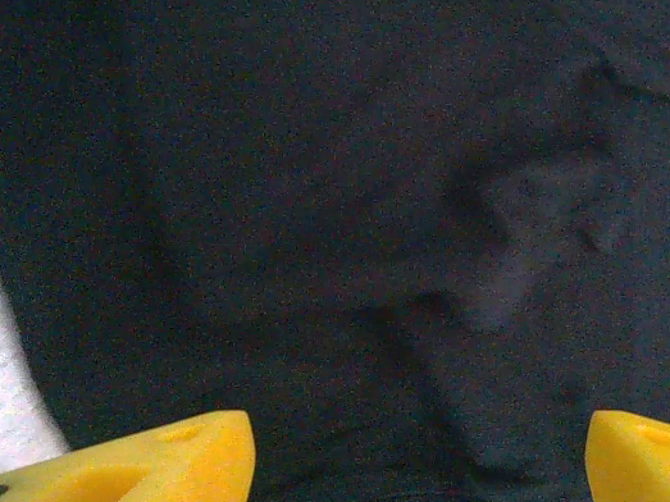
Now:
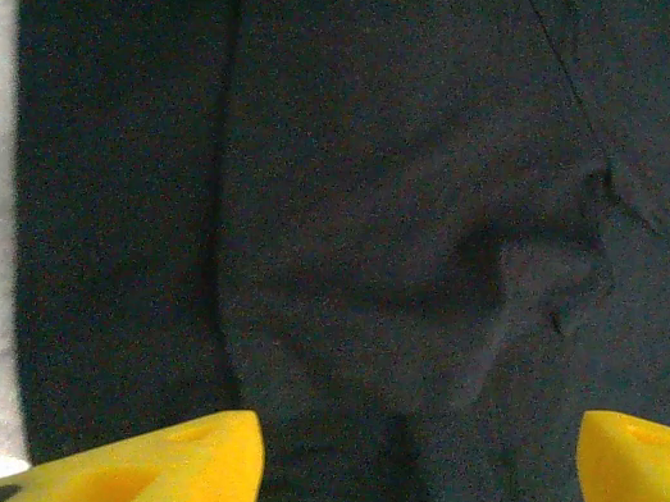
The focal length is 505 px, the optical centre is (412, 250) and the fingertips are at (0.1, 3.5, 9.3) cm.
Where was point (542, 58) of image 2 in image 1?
out of view
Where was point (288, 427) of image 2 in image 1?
[314, 414]
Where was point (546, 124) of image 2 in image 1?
[502, 42]
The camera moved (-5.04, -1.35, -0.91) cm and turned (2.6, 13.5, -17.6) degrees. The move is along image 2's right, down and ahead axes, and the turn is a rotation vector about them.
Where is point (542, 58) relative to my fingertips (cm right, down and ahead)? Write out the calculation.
Match in image 1: out of view, so can't triangulate
Depth by eye ~ 22.2 cm
Right of the camera = (x - centre x) * depth / focal length = (542 - 412) * 22.2 / 505 = 5.7 cm
Down from the camera = (y - centre y) * depth / focal length = (58 - 250) * 22.2 / 505 = -8.4 cm
From the fingertips = (right, down, depth) - fingertips = (5.7, -8.4, 22.2) - (0.1, 3.5, 9.3) = (5.6, -11.9, 12.9) cm
Would closing now pinch that exact spot? no
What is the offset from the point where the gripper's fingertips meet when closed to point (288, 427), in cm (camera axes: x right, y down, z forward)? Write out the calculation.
Match in image 1: (314, 414)
Lens distortion: small
With the camera's turn undone = (314, 414) rotated by (-2.6, -13.5, 17.6) degrees = (126, 395)
Parallax in x = 126 - 288 = -162 px
Pixels from centre = 126 - 412 = -286 px
Depth = (focal length * move right - pixels from centre * move ahead) / parallax = (505 * (-5.04) - (-286) * (-0.91)) / (-162) = (-2545.2 - 260.26) / (-162) = -2805.46 / (-162) = 17.3 cm
Right of the camera = (x - centre x) * depth / focal length = (288 - 412) * 17.3 / 505 = -4.2 cm
Down from the camera = (y - centre y) * depth / focal length = (427 - 250) * 17.3 / 505 = 6.1 cm
From the fingertips = (right, down, depth) - fingertips = (-4.2, 6.1, 17.3) - (0.1, 3.5, 9.3) = (-4.3, 2.6, 8.0) cm
Would closing now pinch that exact spot? no
